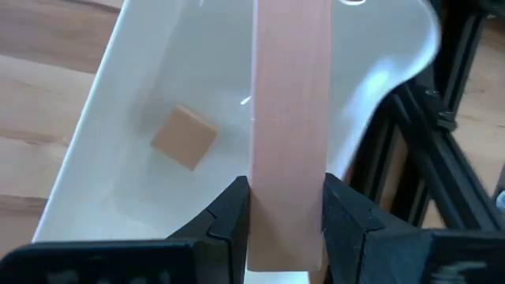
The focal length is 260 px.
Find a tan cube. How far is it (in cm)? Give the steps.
Location: (183, 137)
Opposite edges: (171, 158), (199, 115)
Size in the image = √((199 − 171)² + (158 − 115)²) = 51 px
True size ≈ 3.3 cm
Distance = focal length × true size ÷ size in the image = 260 × 3.3 ÷ 51 = 16.8 cm
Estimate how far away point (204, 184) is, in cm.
19.7
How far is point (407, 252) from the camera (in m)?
0.05
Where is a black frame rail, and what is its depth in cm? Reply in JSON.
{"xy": [442, 158], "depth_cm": 15.8}
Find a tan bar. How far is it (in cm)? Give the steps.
Location: (288, 103)
Opposite edges: (251, 134), (327, 136)
Size in the image = √((327 − 251)² + (136 − 134)²) = 76 px
True size ≈ 3.0 cm
Distance = focal length × true size ÷ size in the image = 260 × 3.0 ÷ 76 = 10.3 cm
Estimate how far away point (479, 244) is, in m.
0.04
